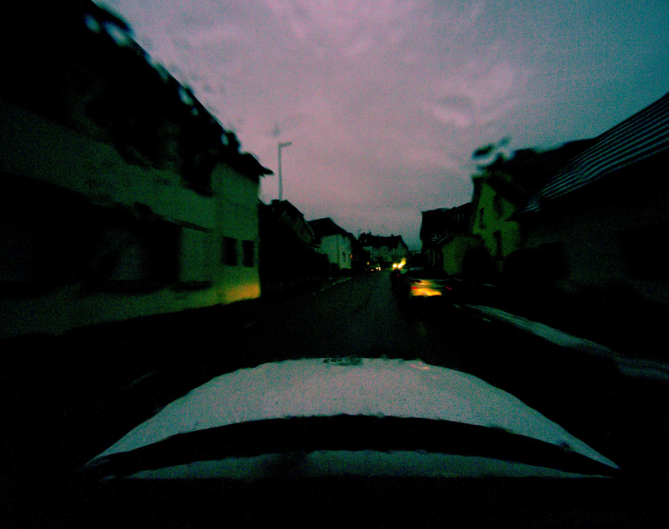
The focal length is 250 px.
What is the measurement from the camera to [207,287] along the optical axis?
8.09 m

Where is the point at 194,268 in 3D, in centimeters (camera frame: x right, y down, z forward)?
(-437, 16, 757)

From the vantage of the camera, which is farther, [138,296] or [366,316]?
[366,316]

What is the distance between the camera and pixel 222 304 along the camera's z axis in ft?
28.3

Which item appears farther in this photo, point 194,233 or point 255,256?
point 255,256

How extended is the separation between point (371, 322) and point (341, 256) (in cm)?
2781

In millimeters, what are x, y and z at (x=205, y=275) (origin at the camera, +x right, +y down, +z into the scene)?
(-4289, 397, 8016)

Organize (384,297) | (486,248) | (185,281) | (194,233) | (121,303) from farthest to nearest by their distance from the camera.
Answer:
(486,248) → (384,297) → (194,233) → (185,281) → (121,303)

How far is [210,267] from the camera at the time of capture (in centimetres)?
826

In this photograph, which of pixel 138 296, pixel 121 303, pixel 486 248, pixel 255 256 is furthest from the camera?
pixel 486 248

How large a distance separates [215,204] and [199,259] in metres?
2.04

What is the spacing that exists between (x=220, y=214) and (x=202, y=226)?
3.43 ft

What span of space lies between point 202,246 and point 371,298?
716 centimetres

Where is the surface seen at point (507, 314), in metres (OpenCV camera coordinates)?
(4.67, 1.41, 6.97)

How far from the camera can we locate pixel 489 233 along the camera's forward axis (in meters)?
17.6

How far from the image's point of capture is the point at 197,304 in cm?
764

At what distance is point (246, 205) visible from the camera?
10.5 m

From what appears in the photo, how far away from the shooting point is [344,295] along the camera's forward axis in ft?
40.7

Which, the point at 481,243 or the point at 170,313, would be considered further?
the point at 481,243

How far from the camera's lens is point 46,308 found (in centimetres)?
428

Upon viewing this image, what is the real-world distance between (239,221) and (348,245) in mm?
29082

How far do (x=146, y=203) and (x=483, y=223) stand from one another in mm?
20662

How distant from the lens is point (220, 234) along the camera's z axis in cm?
874
